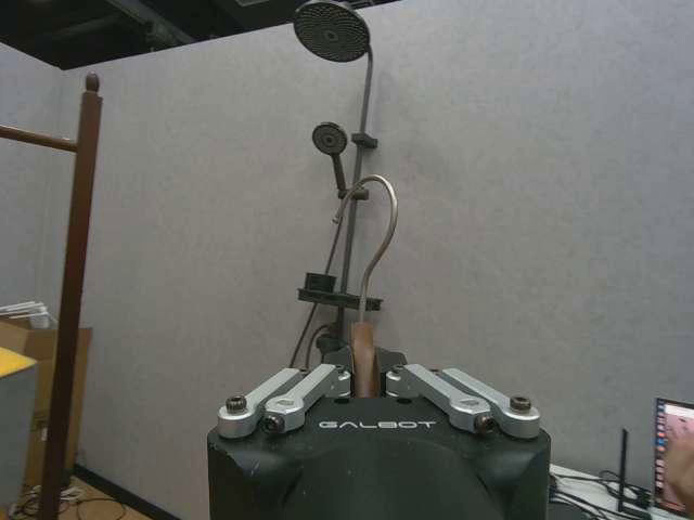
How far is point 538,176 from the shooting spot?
105.1cm

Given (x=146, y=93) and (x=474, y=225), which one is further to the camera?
(x=146, y=93)

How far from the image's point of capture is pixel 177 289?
164.9 cm

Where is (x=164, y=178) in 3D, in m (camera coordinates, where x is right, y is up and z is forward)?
(-0.855, 0.313, 1.751)

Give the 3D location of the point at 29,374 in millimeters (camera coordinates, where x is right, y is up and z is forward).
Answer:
(-1202, -492, 1405)

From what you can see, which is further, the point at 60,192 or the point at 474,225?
the point at 60,192

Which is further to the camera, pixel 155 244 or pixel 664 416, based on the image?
pixel 155 244

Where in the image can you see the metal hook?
(394, 212)

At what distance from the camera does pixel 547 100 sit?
3.476ft

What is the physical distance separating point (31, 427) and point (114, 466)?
392 mm

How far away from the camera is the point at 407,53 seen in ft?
4.154

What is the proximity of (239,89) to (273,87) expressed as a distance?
0.184 metres

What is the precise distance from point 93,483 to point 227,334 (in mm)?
1068

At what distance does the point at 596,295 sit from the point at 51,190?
2.529 meters

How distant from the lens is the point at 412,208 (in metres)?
1.207

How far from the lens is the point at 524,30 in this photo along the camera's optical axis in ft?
3.623

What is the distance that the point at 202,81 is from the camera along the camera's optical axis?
1.696 metres

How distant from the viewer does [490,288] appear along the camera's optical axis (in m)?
1.078

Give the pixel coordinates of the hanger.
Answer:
[364, 352]
